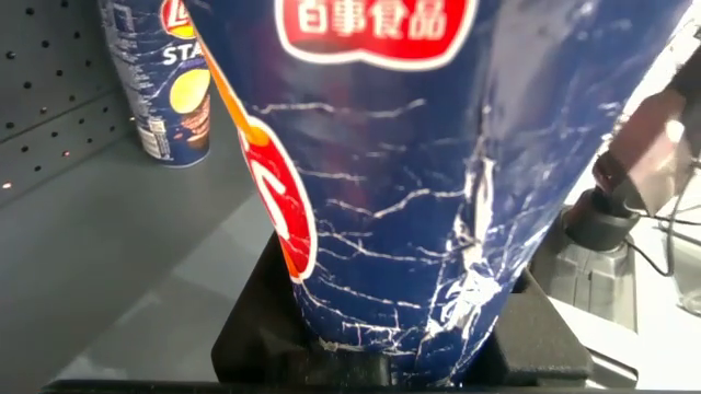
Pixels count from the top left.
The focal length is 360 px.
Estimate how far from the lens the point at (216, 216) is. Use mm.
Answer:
About 353 millimeters.
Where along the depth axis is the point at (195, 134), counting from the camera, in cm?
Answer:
35.8 centimeters or so.
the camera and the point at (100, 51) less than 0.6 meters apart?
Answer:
Yes
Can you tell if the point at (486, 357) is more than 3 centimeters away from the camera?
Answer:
Yes
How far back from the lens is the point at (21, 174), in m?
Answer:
I'd estimate 0.306 meters.
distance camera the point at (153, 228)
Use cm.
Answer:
That's 32.8 centimeters.
